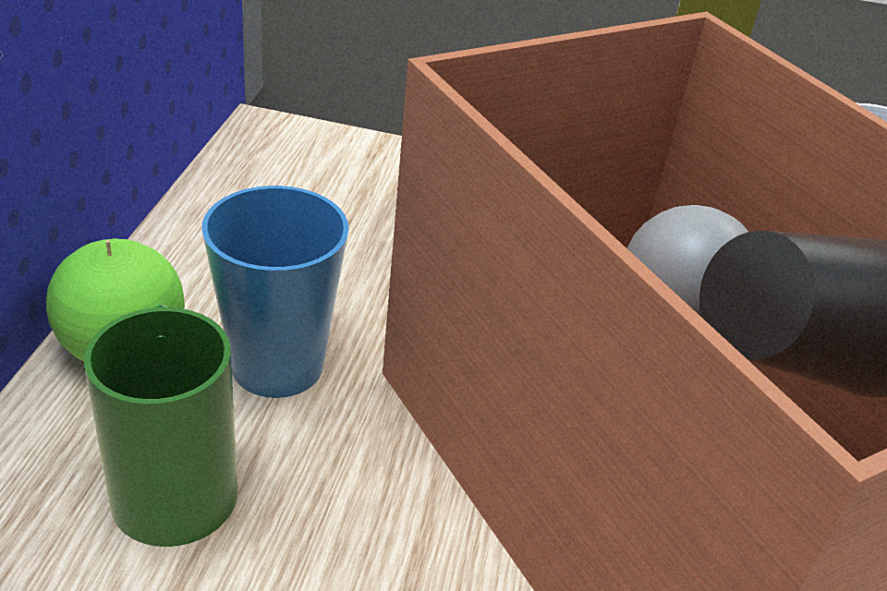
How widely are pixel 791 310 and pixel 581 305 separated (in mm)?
83

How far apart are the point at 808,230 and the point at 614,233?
5.54 inches

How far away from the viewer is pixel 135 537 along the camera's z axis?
520 millimetres

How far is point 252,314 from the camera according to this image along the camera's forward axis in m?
0.558

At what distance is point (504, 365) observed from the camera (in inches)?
19.22

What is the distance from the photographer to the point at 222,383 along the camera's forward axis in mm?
476

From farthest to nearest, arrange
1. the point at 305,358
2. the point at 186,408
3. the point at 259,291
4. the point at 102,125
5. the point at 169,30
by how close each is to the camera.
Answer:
the point at 169,30 > the point at 102,125 > the point at 305,358 > the point at 259,291 > the point at 186,408

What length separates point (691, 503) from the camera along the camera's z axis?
38.3 cm

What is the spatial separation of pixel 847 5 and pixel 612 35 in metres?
3.419

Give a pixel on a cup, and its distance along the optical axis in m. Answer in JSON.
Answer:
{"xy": [275, 300], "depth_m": 0.549}

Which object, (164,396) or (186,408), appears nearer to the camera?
(186,408)

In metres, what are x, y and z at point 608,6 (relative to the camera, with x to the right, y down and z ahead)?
(0.554, -0.971, 3.325)

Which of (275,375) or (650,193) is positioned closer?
(275,375)

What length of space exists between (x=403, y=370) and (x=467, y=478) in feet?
0.271

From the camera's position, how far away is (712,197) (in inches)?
24.01

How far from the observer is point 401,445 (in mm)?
591

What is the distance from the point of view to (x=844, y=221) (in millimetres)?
527

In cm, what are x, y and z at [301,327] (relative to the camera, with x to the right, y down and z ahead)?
(-8.2, 1.8, 57.2)
